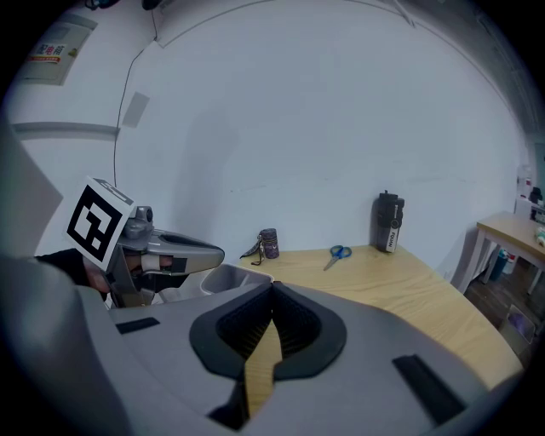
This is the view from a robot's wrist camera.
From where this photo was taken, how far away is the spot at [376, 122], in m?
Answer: 0.300 metres
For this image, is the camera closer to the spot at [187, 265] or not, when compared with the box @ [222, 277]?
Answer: yes
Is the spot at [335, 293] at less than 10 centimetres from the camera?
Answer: no
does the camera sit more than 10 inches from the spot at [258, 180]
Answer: yes
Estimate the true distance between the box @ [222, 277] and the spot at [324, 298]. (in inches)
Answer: 8.8 inches
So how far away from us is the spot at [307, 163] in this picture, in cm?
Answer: 38.0 centimetres
